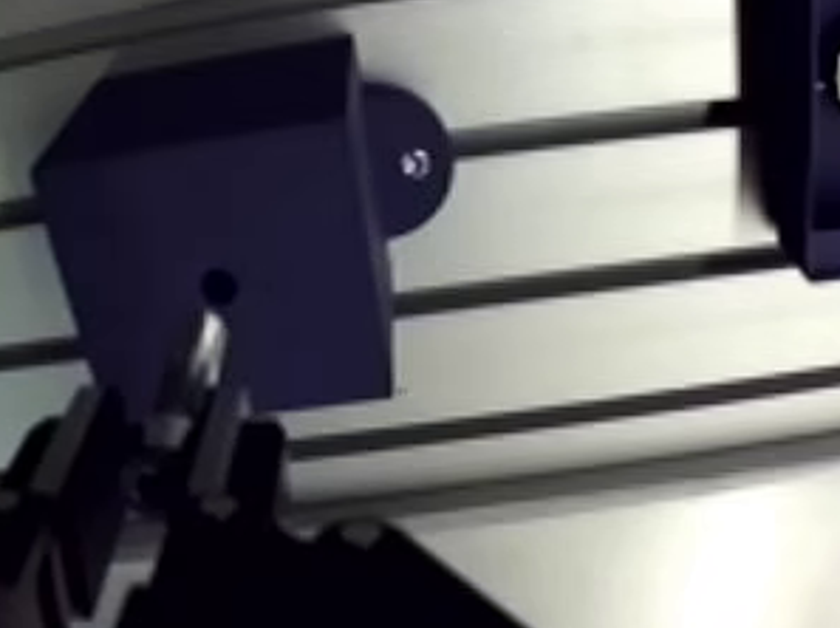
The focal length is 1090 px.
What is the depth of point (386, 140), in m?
0.297
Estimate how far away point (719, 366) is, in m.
0.348
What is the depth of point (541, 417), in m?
0.365
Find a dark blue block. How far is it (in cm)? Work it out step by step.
Pixel: (205, 205)
Edges: (59, 265), (375, 215)
Span in the image = √((375 - 59)² + (265 - 215)²) = 320 px
Actual span ≈ 7.6 cm
Depth = focal length × actual span / span in the image = 1090 × 7.6 / 320 = 25.9 cm
